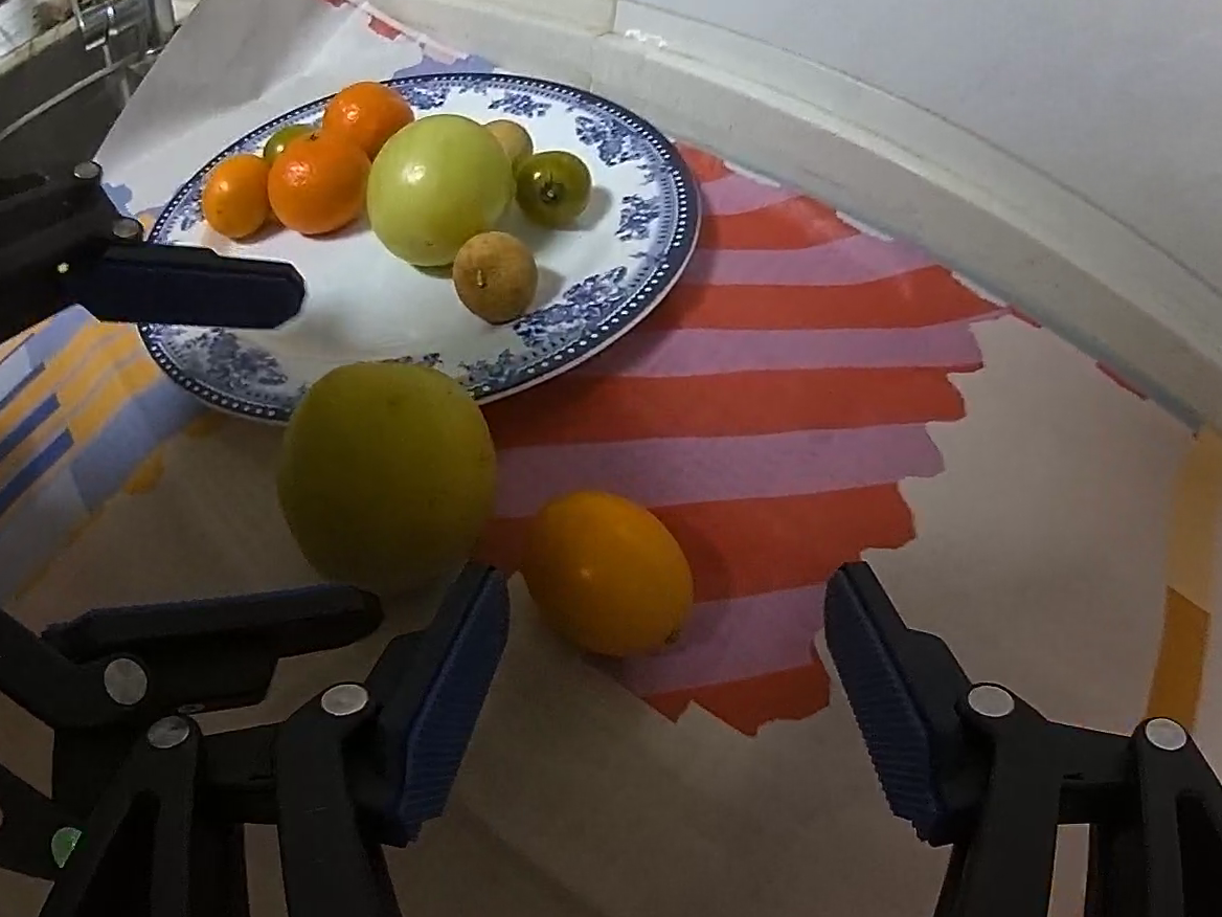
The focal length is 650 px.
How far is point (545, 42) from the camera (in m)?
0.277
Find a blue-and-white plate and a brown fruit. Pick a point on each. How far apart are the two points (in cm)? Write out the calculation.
Blue-and-white plate: at (607, 266), depth ≈ 20.5 cm
Brown fruit: at (491, 266), depth ≈ 17.8 cm
Difference across the image ≈ 3.2 cm
Depth difference = 20.5 - 17.8 = 2.7 cm
Total distance = sqrt(difference across the image^2 + depth difference^2) = sqrt(3.2^2 + 2.7^2) = 4.2 cm
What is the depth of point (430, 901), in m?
0.094
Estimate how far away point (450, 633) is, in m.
0.089
